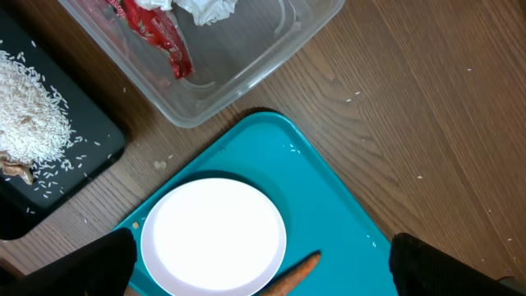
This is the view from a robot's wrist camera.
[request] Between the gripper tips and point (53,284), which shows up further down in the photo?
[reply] Point (53,284).
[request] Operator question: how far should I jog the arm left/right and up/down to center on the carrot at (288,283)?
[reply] 34 millimeters to the right; 266 millimeters down.
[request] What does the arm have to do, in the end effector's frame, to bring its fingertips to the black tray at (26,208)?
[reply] 291 millimeters to the left; 136 millimeters down; 187 millimeters forward.
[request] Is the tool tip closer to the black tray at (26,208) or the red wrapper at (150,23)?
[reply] The red wrapper.
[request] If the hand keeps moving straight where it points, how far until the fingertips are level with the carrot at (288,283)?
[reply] 185 millimeters.
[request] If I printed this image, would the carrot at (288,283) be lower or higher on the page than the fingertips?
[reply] Lower.
